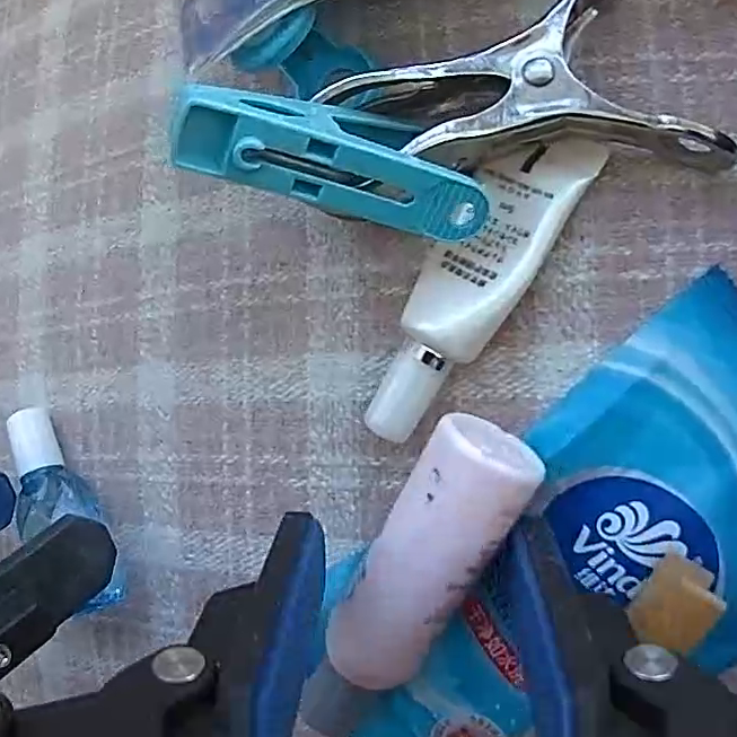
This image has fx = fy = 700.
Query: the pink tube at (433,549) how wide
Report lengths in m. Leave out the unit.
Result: 0.018
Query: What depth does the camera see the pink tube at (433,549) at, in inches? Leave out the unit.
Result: 4.3
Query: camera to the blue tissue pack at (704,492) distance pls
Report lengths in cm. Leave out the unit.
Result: 11.5
